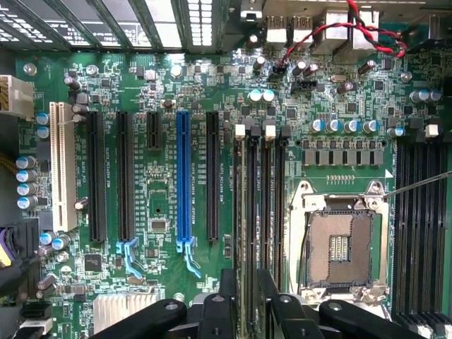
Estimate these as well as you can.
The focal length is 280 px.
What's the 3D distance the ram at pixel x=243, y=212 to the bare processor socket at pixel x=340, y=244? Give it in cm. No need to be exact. 8 cm
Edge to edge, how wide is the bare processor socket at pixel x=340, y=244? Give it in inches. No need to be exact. 2 in
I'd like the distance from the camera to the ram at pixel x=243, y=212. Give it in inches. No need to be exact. 8 in
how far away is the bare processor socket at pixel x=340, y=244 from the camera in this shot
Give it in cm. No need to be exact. 21 cm
